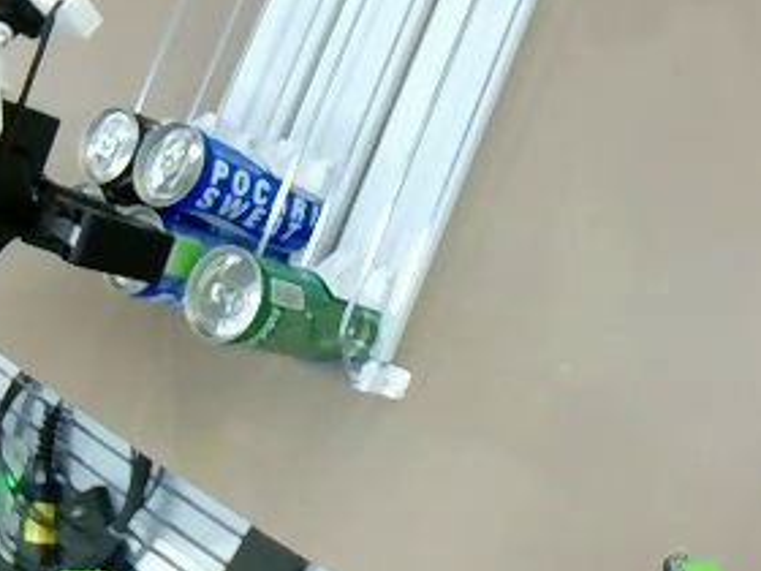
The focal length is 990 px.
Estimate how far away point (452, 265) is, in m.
0.620
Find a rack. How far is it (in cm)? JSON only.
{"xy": [357, 72], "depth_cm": 67.4}
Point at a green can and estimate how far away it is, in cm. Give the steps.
Pixel: (240, 303)
Edges: (269, 350), (295, 267)
Size in pixels = sqrt((295 - 269)**2 + (350 - 267)**2) = 87 px
Actual size ~ 4.8 cm
Depth = focal length * actual size / size in pixels = 990 * 4.8 / 87 = 54.6 cm
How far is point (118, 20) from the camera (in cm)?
81.1
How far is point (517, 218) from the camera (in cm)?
60.4
